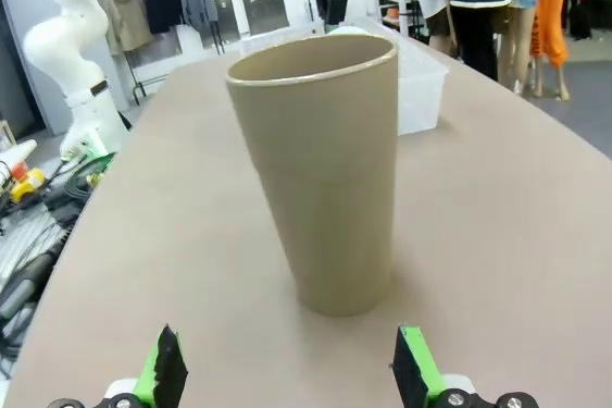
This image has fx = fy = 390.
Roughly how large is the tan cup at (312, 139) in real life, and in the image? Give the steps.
Physical size ≈ 17.1 cm
Edges: (311, 38), (314, 311)
Size in the image = √((314 - 311)² + (311 - 38)²) = 273 px
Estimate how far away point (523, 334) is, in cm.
21.1
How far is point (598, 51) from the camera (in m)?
3.149
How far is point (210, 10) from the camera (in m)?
3.322
